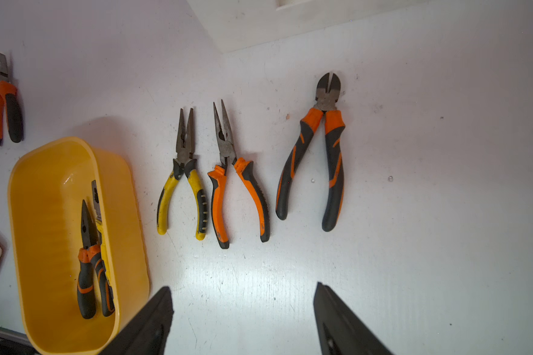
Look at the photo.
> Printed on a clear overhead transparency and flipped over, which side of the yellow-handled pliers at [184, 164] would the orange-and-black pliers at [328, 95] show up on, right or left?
left
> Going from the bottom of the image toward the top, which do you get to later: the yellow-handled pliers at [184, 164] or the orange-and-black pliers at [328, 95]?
the orange-and-black pliers
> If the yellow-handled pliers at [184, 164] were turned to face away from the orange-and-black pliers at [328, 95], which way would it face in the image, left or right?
left
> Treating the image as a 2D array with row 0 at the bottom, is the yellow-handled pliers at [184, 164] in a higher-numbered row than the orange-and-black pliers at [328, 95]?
no
